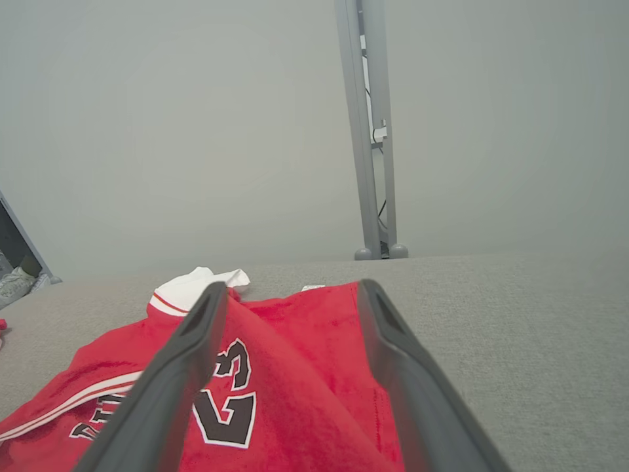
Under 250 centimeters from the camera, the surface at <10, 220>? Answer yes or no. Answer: yes
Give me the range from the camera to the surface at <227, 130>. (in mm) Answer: It's roughly 674 millimeters from the lens.
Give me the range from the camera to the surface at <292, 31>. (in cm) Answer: Approximately 58.9 centimeters.
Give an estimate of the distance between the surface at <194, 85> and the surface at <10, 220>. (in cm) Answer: Best guess: 120.6 centimeters.
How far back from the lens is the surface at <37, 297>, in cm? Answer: Looks like 52.6 centimeters.
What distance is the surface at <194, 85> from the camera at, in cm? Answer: The surface at <194, 85> sits about 64.7 centimeters away.
